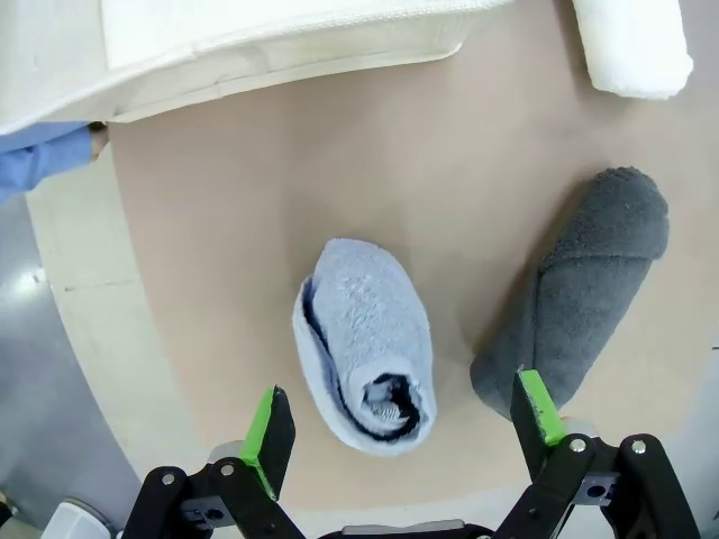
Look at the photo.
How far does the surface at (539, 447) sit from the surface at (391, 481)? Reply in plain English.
Straight line: 34.9 cm.
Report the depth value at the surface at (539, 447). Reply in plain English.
Its depth is about 10.2 cm.
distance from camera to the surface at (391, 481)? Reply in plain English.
Somewhere near 40.3 cm.
